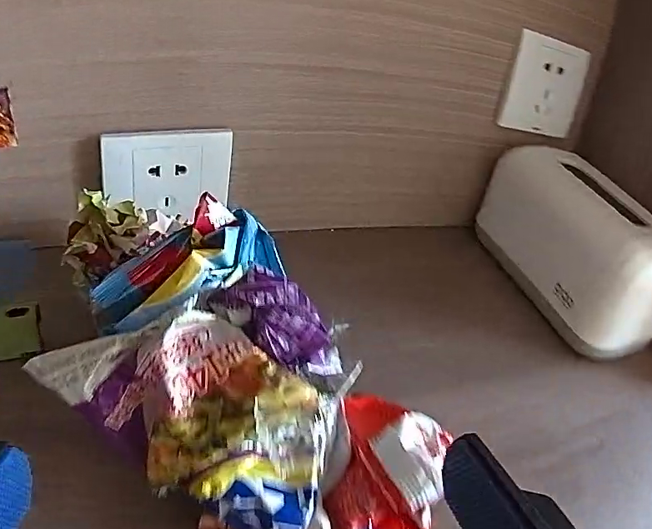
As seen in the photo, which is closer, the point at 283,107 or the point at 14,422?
the point at 14,422

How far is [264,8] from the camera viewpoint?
0.282 metres

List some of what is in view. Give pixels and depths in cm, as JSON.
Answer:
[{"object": "red packet", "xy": [384, 484], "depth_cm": 17.0}, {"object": "white socket plate", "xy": [168, 172], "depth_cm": 31.5}, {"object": "cream tissue box", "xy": [584, 251], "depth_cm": 32.6}]

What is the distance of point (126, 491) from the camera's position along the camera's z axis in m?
0.197

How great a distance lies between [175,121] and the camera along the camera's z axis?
306 millimetres

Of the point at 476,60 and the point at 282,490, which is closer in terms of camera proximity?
the point at 282,490

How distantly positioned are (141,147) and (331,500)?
0.234m

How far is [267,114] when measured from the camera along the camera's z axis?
0.326 m

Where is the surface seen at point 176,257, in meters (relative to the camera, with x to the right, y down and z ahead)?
(-0.065, -0.003, 0.216)

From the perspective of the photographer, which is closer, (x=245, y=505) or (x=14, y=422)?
(x=245, y=505)

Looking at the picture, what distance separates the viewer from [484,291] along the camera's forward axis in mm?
380

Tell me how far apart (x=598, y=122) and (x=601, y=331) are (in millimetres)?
205

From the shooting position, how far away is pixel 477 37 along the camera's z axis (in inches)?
13.42

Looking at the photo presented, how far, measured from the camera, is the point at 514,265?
39.2 cm

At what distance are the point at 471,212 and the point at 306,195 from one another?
0.161 m

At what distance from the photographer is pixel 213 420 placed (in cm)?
15.9

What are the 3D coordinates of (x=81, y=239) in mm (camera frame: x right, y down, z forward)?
(-128, -15, 248)

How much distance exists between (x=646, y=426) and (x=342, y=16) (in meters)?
0.341
